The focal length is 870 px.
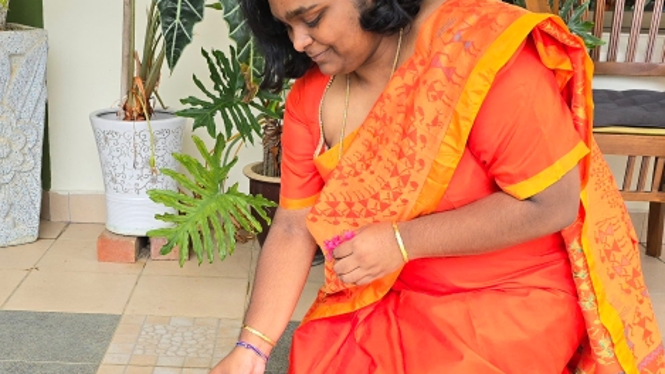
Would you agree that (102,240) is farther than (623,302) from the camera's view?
Yes

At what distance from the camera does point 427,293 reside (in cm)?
153

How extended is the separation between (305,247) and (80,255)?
129cm

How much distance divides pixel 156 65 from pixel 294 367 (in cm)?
117

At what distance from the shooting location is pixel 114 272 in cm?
240

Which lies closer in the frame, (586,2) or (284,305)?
(284,305)

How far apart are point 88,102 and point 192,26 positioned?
85cm

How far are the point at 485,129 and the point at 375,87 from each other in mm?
214

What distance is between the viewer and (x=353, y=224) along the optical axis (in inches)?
56.2

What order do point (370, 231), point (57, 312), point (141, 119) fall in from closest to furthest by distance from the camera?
point (370, 231) < point (57, 312) < point (141, 119)

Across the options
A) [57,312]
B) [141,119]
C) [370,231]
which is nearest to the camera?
[370,231]

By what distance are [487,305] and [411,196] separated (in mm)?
247

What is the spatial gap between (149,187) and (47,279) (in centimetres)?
39

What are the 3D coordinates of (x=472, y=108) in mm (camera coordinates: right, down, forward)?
(202, -114, 1314)

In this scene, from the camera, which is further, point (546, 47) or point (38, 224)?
point (38, 224)

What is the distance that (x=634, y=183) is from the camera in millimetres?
2813

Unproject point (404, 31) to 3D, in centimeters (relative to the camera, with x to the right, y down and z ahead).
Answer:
(11, -24, 140)

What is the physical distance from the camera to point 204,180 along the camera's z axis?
2.32m

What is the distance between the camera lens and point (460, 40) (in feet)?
4.32

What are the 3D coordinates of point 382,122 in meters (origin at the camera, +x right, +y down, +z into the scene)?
(0.07, -0.10, 1.39)

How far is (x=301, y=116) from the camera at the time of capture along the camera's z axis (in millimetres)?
1495

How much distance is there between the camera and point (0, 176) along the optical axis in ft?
8.15

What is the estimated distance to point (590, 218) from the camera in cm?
148
